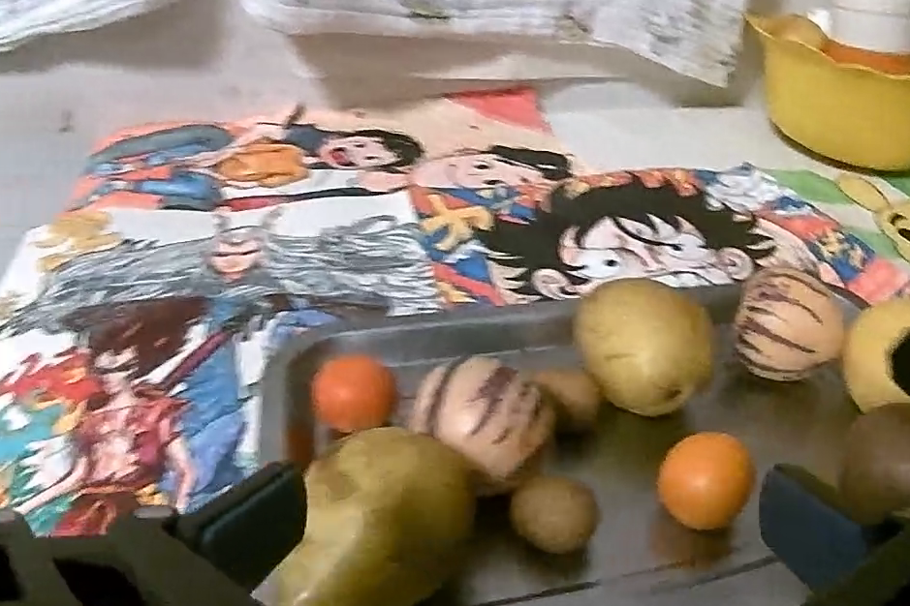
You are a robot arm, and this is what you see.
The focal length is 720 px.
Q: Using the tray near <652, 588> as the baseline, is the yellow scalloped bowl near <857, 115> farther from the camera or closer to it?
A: farther
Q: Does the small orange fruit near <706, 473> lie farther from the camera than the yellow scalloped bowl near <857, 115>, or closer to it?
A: closer
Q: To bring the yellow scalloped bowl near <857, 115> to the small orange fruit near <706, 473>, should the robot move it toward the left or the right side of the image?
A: left
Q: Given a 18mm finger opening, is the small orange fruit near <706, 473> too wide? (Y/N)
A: Y
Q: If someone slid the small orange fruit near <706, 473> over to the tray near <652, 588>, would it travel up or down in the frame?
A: down
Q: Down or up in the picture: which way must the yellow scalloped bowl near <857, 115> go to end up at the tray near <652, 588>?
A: down
